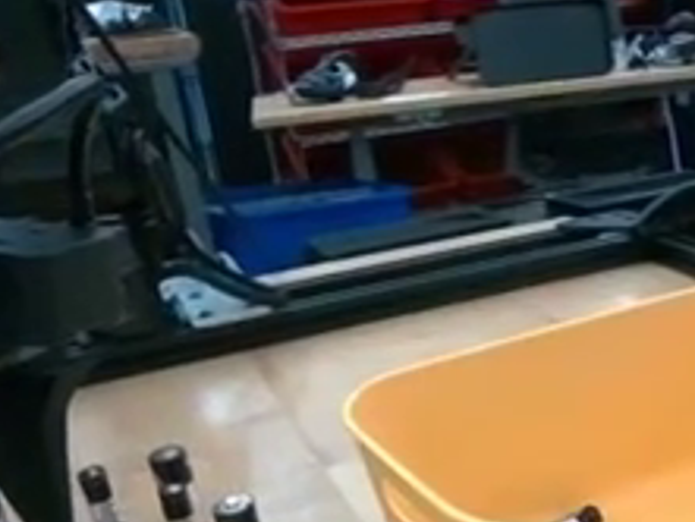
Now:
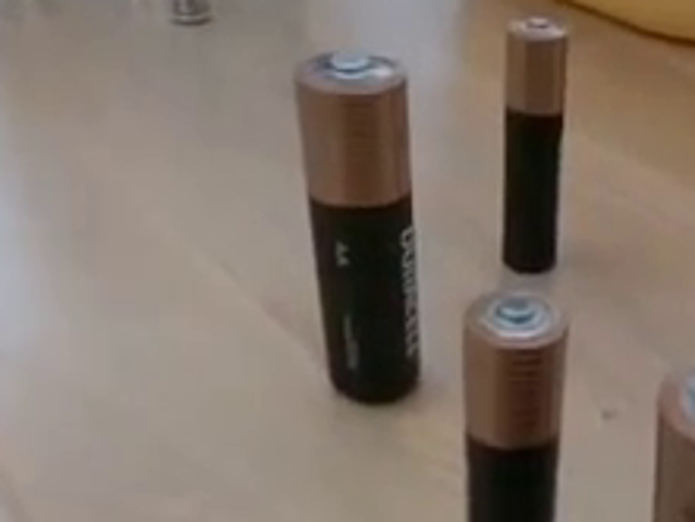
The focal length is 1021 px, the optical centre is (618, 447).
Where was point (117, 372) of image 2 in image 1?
out of view
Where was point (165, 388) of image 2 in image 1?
out of view
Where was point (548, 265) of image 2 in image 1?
out of view
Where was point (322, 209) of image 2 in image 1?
out of view
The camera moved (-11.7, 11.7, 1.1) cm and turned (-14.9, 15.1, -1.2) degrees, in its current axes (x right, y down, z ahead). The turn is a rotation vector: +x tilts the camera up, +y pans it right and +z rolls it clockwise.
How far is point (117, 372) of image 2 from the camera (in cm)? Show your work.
In image 1: out of view, so can't triangulate
Estimated depth: about 15.5 cm
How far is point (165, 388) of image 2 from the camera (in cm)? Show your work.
In image 1: out of view, so can't triangulate
Estimated depth: about 15.3 cm
